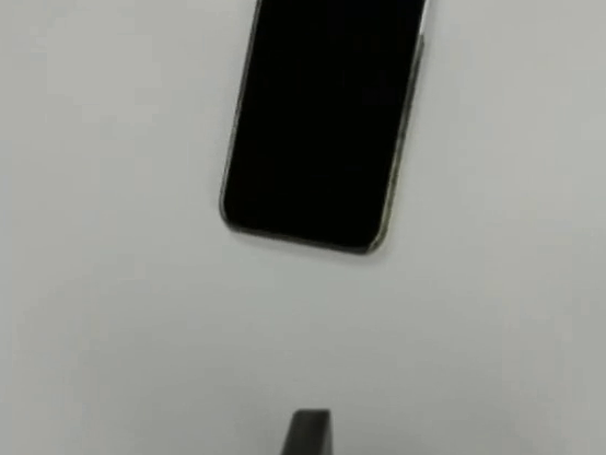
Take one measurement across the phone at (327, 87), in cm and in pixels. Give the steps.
True size ~ 7.4 cm
Endpoints: (243, 71), (409, 103)
Size in the image = sqrt((409 - 243)**2 + (103 - 71)**2) = 169 px
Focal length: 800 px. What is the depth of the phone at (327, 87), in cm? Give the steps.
Depth = focal length * true size / size in the image = 800 * 7.4 / 169 = 35.0 cm
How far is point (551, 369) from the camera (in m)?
0.349
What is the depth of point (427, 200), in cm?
35.1
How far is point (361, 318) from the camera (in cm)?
35.5
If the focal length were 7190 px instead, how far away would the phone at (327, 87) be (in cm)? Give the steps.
Depth = focal length * true size / size in the image = 7190 * 7.4 / 169 = 314.8 cm
